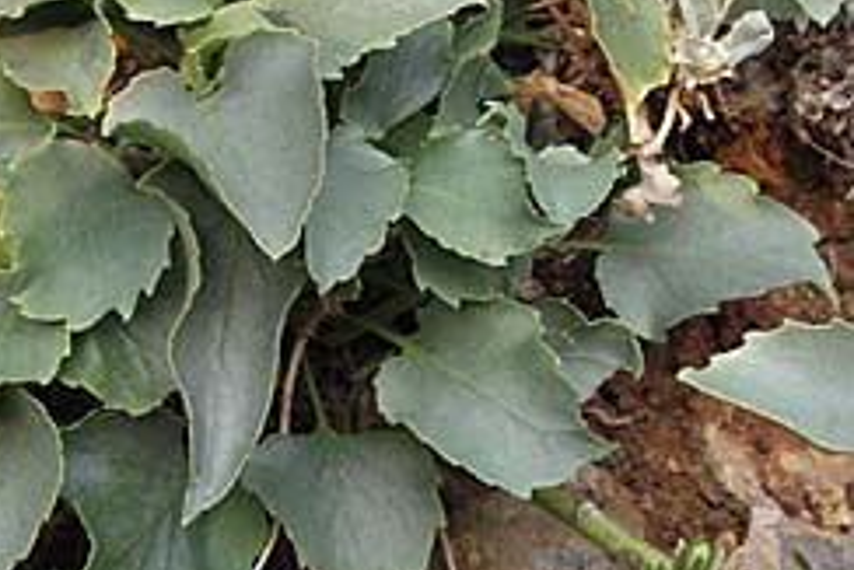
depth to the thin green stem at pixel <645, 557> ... 74.6cm
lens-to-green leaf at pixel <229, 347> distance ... 73.0cm
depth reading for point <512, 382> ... 74.3cm
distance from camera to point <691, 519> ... 80.4cm
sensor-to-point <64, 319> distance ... 73.0cm
